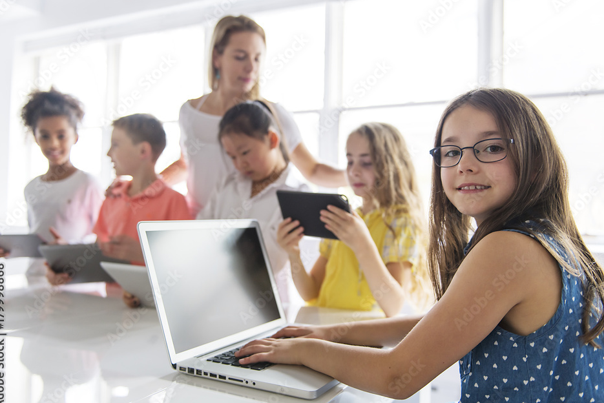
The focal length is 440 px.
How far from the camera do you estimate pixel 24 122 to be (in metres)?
2.29

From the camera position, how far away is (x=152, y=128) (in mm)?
2024

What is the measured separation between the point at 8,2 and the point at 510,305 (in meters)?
3.18

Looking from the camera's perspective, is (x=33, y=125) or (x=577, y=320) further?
(x=33, y=125)

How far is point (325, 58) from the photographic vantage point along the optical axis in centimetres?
230

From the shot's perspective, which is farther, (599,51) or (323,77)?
(323,77)

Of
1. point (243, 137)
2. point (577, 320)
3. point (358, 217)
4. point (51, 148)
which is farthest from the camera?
point (51, 148)

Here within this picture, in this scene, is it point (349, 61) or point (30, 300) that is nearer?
point (30, 300)

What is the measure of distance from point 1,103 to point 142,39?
0.98m

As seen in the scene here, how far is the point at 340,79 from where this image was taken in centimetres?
231

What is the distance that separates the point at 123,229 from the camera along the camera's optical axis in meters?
1.94

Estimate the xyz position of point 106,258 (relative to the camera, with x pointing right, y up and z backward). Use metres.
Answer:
(-0.71, -0.20, -1.60)

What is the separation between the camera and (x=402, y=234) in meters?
1.42

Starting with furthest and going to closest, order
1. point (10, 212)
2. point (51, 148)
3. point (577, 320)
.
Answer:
point (10, 212)
point (51, 148)
point (577, 320)

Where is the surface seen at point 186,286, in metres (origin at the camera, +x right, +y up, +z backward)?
(-0.23, -0.17, -0.89)

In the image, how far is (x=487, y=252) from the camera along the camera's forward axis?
65 centimetres

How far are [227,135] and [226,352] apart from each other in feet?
3.30

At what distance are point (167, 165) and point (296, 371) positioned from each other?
60.3 inches

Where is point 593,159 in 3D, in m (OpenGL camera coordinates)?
(1.25, 0.18, -1.87)

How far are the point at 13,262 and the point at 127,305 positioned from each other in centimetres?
86

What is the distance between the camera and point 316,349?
2.55 ft

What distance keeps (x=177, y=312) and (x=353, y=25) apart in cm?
190

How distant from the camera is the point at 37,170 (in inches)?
107
